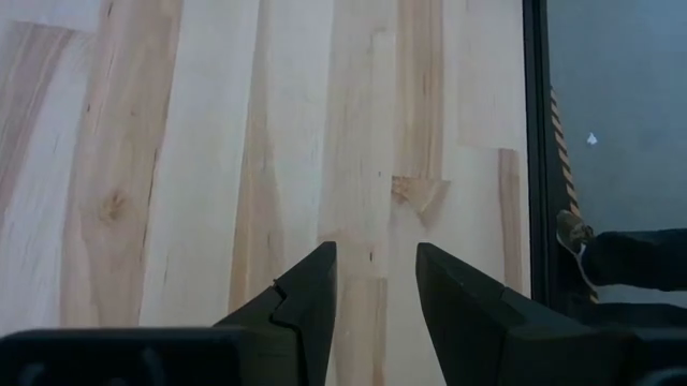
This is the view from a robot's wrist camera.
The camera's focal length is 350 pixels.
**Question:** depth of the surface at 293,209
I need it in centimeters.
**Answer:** 19.7cm

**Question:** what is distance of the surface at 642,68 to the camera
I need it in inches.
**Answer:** 45.7in

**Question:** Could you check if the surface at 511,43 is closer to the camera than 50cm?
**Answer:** Yes

